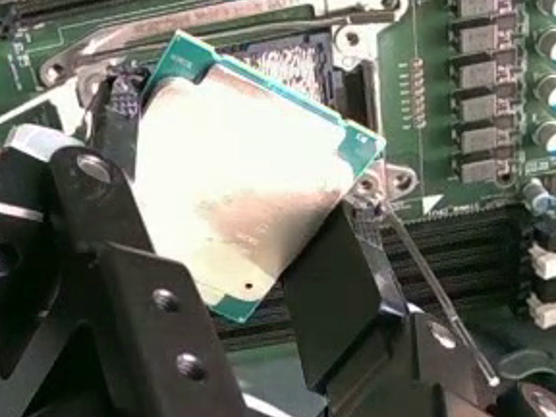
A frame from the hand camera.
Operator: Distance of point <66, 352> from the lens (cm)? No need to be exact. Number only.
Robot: 9
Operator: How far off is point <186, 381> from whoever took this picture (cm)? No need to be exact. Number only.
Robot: 8
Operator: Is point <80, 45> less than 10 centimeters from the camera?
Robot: No
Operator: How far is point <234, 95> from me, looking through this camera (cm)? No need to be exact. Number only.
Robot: 14
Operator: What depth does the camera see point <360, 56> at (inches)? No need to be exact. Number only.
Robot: 8
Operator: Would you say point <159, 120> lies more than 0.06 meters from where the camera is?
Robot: Yes
